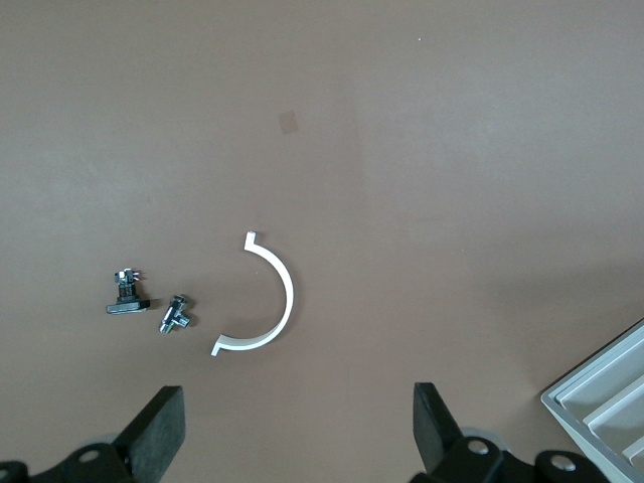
[request] From this vantage point, how far off is the surface at (x=170, y=279)? (in metres) Digits only.
[reply] 0.587
[request] From this vantage point, how far off is the surface at (x=277, y=44)? (in metres) Digits only.
[reply] 0.540
[request] From this vantage point, how far off is the surface at (x=86, y=280)? (in metres) Digits only.
[reply] 0.589
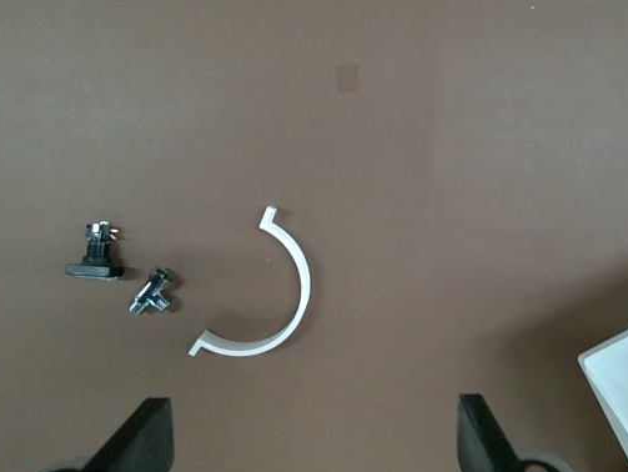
[request] From this vantage point, how far off is the surface at (x=353, y=356)? (in metres) Digits only.
[reply] 0.568
[request] From this vantage point, how far off is the surface at (x=5, y=61)? (in metres) Digits only.
[reply] 0.568
[request] From this vantage point, how far off is the surface at (x=314, y=335)? (in metres) Digits only.
[reply] 0.570
